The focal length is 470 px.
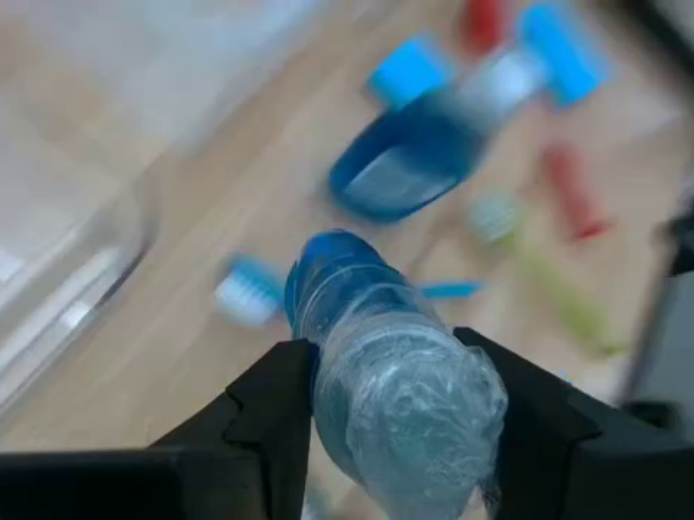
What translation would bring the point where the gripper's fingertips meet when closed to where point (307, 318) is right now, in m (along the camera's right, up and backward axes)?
(-0.016, 0.007, 0.000)

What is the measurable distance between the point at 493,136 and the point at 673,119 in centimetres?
46.2

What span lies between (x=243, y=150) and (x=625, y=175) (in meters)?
0.406

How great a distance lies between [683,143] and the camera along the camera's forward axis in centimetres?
56.1

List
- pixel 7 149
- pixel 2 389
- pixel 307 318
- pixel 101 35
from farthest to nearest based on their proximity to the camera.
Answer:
pixel 101 35 > pixel 7 149 > pixel 2 389 > pixel 307 318

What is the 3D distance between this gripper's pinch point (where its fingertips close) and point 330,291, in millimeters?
17

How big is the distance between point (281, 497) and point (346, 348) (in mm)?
26

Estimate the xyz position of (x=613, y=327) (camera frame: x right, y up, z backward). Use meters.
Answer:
(0.248, -0.063, -0.440)

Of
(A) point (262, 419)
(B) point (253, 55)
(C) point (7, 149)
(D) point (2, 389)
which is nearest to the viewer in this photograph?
(A) point (262, 419)

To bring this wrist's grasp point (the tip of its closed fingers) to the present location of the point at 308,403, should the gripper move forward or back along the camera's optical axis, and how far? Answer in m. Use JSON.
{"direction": "back", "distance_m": 0.021}

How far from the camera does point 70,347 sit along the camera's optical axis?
0.259 metres

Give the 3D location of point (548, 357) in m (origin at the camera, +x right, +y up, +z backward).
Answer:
(0.171, -0.083, -0.400)

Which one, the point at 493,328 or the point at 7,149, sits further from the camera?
the point at 493,328

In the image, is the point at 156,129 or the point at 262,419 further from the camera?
the point at 156,129

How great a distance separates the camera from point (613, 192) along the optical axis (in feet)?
1.592

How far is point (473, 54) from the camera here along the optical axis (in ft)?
1.471

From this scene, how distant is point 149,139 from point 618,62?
1.717 feet

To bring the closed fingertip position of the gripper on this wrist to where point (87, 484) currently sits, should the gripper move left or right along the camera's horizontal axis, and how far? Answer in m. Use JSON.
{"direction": "left", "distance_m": 0.027}

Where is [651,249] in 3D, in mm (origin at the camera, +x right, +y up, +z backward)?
(314, 11, -490)

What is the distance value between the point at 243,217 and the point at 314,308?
221 mm

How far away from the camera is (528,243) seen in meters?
0.421

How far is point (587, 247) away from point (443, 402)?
436mm

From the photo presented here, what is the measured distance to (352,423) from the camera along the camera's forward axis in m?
0.074

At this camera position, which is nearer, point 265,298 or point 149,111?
point 265,298

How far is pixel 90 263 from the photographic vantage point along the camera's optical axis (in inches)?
10.76

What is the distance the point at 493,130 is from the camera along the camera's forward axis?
235 mm

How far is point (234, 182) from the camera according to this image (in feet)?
1.057
